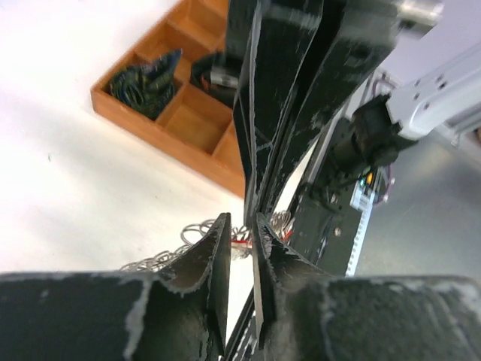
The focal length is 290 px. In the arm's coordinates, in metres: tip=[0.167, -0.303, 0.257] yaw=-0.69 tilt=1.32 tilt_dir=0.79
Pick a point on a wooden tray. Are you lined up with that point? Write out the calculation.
Wooden tray: pixel (194, 131)
Going straight down, the gripper lands at: (175, 273)
Offset right in the image ≈ 0.009 m
Offset up in the image ≈ 0.204 m
Image right, in the arm's axes = (cos(yaw), sin(yaw)) = (cos(-0.69), sin(-0.69)) = (0.771, -0.637)
Image up, in the arm's axes = (-sin(yaw), cos(yaw)) = (0.637, 0.771)
Move = offset right * image right + offset up * image up = 0.009 * (0.771, -0.637) + 0.204 * (0.637, 0.771) = (0.137, 0.152) m
Target = tip + move = (0.167, -0.303) + (0.137, 0.152) = (0.304, -0.151) m
Length of the move = sqrt(0.137^2 + 0.152^2) = 0.205 m
Lined up (within 0.02 m)? 0.205 >= 0.02, so no
